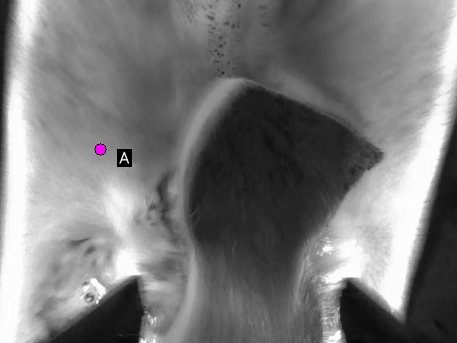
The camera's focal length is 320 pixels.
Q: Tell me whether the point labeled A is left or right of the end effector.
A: left
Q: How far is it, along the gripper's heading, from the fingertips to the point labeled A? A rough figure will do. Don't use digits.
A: four centimetres
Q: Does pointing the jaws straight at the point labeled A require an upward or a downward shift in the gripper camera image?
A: up
